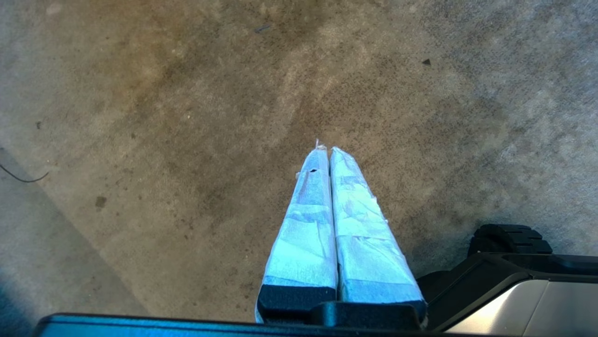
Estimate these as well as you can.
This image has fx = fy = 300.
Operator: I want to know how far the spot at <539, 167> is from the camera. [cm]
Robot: I'd say 54.5 cm.
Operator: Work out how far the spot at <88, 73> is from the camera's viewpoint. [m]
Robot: Approximately 0.544 m.
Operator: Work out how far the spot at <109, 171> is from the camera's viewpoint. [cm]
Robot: 56.0 cm.
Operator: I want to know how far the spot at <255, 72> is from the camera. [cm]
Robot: It's 53.8 cm away.
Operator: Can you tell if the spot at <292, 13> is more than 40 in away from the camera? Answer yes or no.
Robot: No.
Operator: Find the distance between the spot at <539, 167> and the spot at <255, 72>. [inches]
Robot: Close to 21.4 in.
